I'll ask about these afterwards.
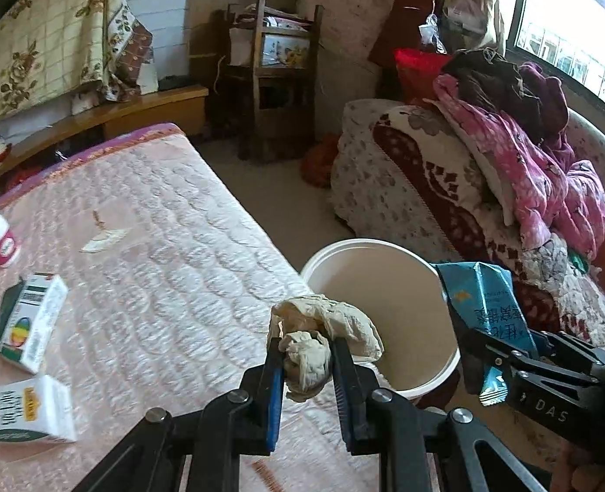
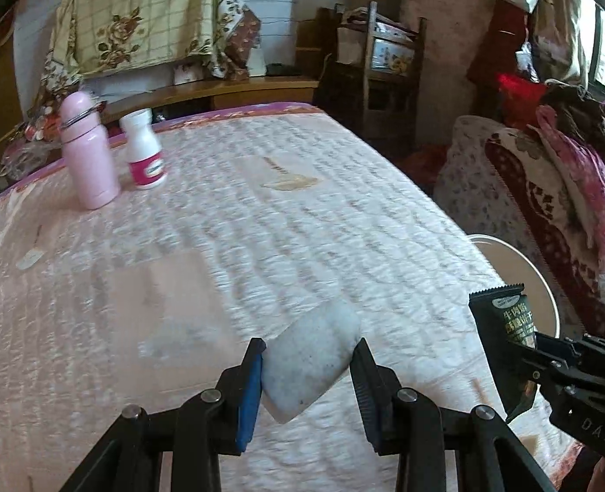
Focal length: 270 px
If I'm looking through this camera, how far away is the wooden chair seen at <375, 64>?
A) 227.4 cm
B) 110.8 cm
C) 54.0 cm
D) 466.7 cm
B
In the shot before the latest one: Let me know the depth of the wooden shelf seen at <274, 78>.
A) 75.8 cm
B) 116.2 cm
B
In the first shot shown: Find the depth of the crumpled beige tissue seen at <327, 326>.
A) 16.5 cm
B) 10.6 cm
B
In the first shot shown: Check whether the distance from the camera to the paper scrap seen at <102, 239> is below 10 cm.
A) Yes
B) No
B
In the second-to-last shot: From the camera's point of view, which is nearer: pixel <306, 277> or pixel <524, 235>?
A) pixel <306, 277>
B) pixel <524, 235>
A
